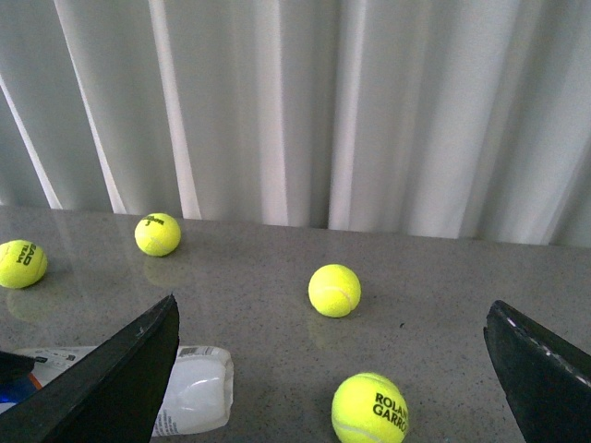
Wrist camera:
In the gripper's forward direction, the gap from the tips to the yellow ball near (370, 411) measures 109 millimeters.
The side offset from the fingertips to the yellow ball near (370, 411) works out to 53 millimeters right.
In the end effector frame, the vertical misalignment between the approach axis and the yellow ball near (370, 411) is 213 millimeters down.
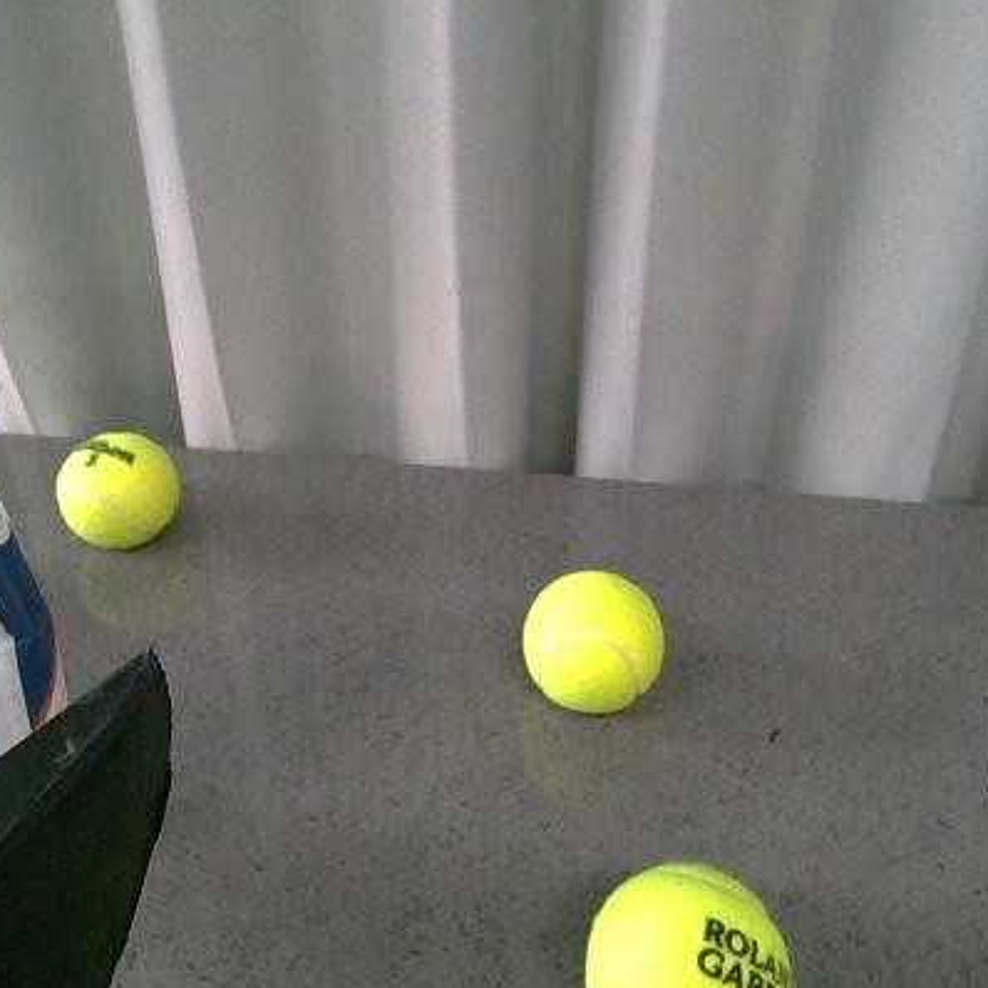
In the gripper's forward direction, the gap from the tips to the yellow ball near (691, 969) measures 108 millimeters.
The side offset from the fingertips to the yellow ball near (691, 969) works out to 55 millimeters right.
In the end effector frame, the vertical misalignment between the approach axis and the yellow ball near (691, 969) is 214 millimeters down.
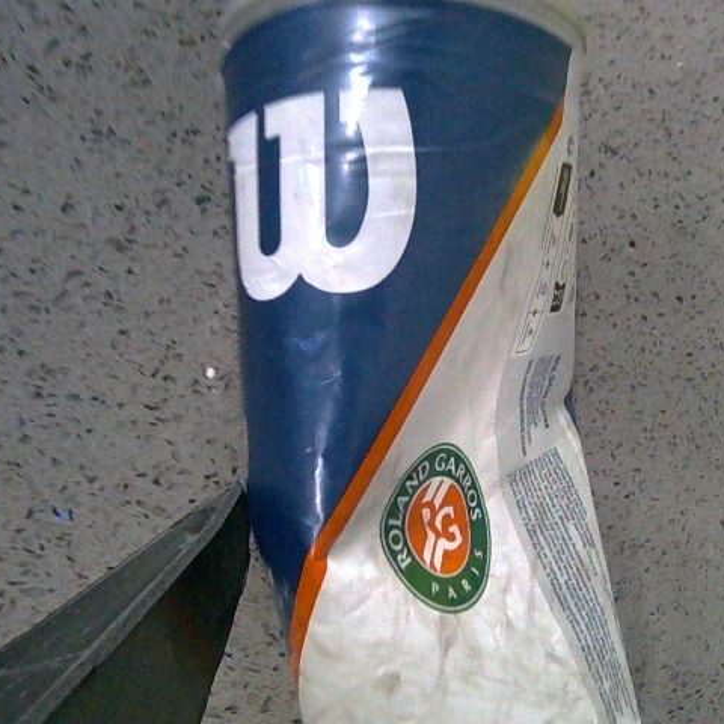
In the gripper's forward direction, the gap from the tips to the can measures 12 millimeters.
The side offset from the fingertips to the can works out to 13 millimeters left.
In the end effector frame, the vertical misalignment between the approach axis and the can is 56 millimeters up.
